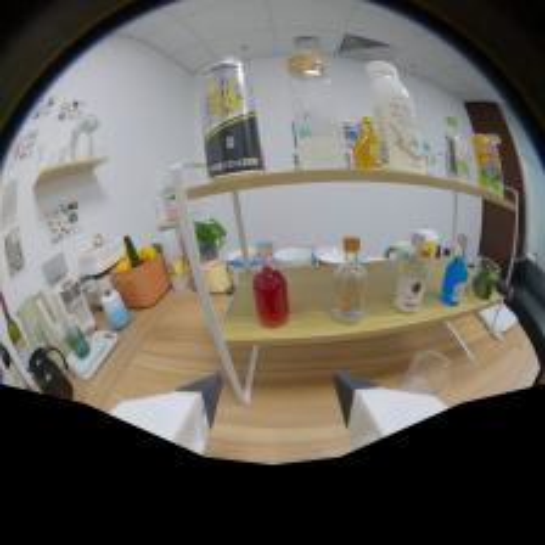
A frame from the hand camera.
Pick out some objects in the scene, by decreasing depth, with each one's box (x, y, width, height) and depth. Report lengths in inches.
green potted plant: [192, 217, 34, 43]; 53.7 in
white bottle: [161, 229, 29, 63]; 25.3 in
orange basket: [109, 253, 61, 56]; 22.9 in
two-tier wooden rack: [170, 163, 348, 241]; 12.7 in
small yellow bottle: [353, 117, 29, 51]; 9.9 in
red liquid bottle: [253, 243, 37, 83]; 8.8 in
clear glass bottle: [331, 236, 36, 88]; 8.3 in
clear glass bottle: [394, 234, 34, 80]; 8.2 in
clear drinking glass: [397, 350, 56, 47]; 7.6 in
black silver can: [202, 58, 61, 122]; 6.2 in
clear glass bottle: [287, 54, 58, 116]; 6.2 in

